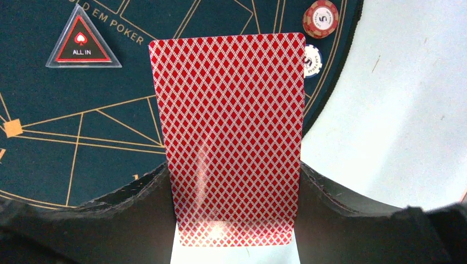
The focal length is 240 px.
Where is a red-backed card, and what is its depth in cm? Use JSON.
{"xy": [229, 78], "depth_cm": 9.7}
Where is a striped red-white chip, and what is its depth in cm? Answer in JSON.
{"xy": [321, 14], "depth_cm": 28.3}
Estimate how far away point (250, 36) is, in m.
0.09
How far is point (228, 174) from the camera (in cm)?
11.1
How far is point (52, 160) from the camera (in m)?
0.26
